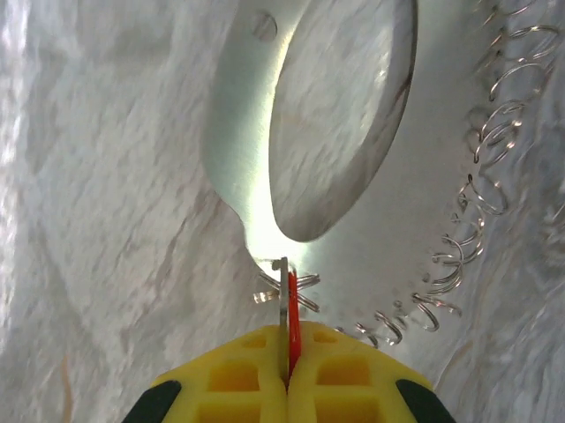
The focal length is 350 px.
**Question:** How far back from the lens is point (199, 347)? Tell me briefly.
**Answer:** About 127 mm.

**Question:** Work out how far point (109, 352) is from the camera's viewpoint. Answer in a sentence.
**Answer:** It's roughly 117 mm from the lens.

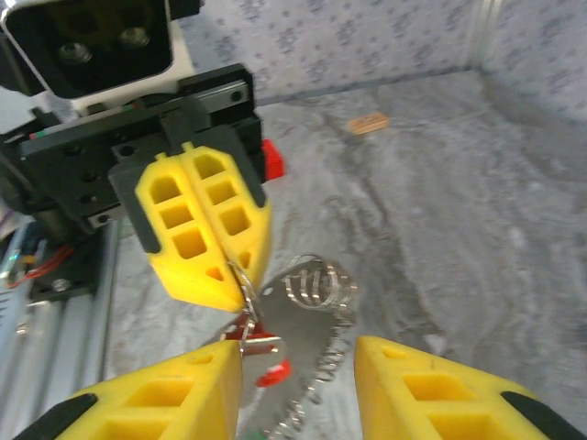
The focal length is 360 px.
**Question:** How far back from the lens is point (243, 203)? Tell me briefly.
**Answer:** About 138 mm.

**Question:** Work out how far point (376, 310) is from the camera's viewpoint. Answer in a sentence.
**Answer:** It's roughly 349 mm from the lens.

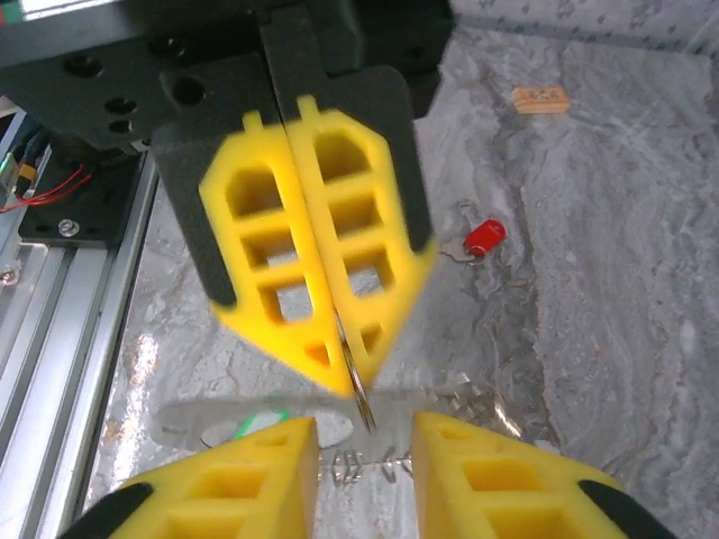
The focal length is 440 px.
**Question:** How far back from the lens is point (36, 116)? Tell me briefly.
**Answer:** About 92 mm.

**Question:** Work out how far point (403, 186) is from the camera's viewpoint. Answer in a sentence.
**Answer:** It's roughly 92 mm from the lens.

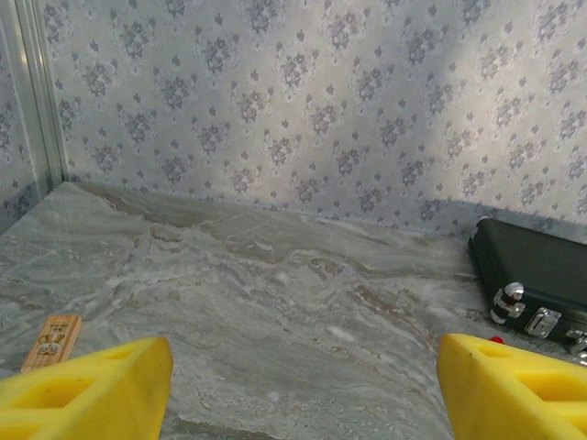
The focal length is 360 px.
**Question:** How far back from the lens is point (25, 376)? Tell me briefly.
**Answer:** About 71 mm.

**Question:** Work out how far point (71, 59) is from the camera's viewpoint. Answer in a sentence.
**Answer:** It's roughly 526 mm from the lens.

